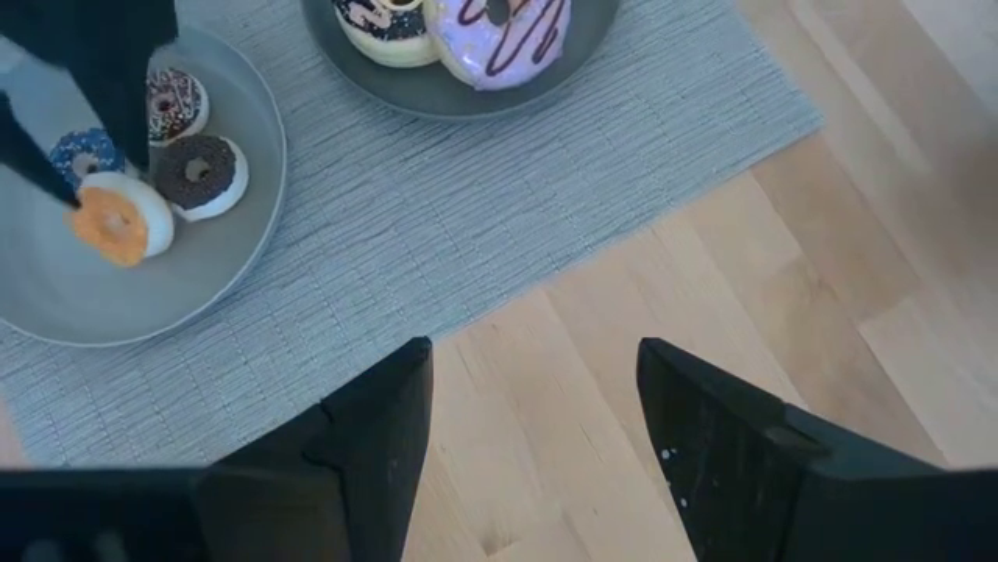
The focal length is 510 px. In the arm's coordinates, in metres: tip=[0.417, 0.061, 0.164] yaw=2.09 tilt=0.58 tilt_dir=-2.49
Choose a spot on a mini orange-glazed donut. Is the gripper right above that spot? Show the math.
Mini orange-glazed donut: at (122, 217)
Going straight down, the gripper lands at: (545, 378)
Gap right in the picture ≈ -0.224 m
Gap up in the picture ≈ 0.082 m
Picture right, in the arm's axes = (cos(yaw), sin(yaw)) = (cos(2.09), sin(2.09)) = (-0.496, 0.868)
Picture up, in the arm's axes = (-sin(yaw), cos(yaw)) = (-0.868, -0.496)
Move = gap right * picture right + gap up * picture up = -0.224 * (-0.496, 0.868) + 0.082 * (-0.868, -0.496) = (0.040, -0.235) m
Goal = tip + move = (0.417, 0.061) + (0.040, -0.235) = (0.457, -0.174) m
Distance to move = sqrt(0.040^2 + (-0.235)^2) = 0.238 m
Lined up (within 0.02 m)? 0.238 >= 0.02, so no
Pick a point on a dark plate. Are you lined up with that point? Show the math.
Dark plate: at (424, 92)
Going straight down, the gripper lands at: (545, 378)
Gap right in the picture ≈ -0.068 m
Gap up in the picture ≈ 0.165 m
Picture right, in the arm's axes = (cos(yaw), sin(yaw)) = (cos(2.09), sin(2.09)) = (-0.496, 0.868)
Picture up, in the arm's axes = (-sin(yaw), cos(yaw)) = (-0.868, -0.496)
Move = gap right * picture right + gap up * picture up = -0.068 * (-0.496, 0.868) + 0.165 * (-0.868, -0.496) = (-0.109, -0.141) m
Goal = tip + move = (0.417, 0.061) + (-0.109, -0.141) = (0.308, -0.080) m
Distance to move = sqrt((-0.109)^2 + (-0.141)^2) = 0.178 m
Lined up (within 0.02 m)? 0.178 >= 0.02, so no
